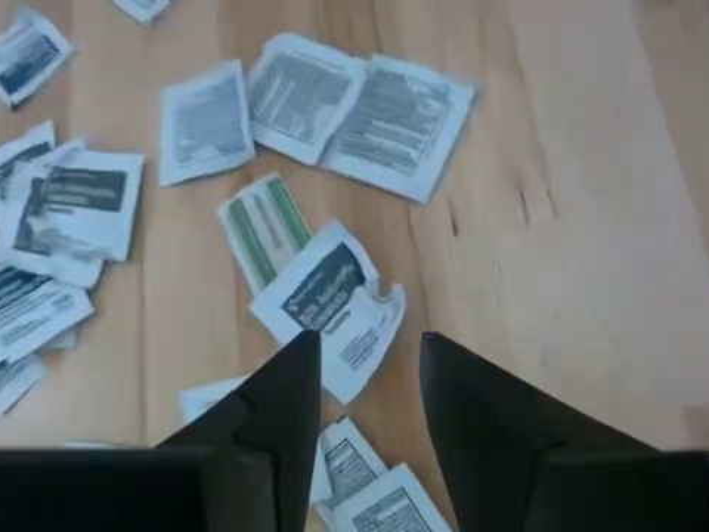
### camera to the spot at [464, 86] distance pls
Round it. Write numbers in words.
Twenty centimetres

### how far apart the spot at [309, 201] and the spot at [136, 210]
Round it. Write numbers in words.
Eight centimetres

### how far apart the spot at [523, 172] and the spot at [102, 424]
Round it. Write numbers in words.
Twenty centimetres

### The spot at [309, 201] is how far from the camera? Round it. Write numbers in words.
Twenty centimetres

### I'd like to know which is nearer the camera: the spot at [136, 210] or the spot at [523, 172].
The spot at [523, 172]

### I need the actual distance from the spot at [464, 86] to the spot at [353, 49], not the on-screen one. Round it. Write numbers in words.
Five centimetres

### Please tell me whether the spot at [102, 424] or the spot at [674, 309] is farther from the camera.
The spot at [102, 424]

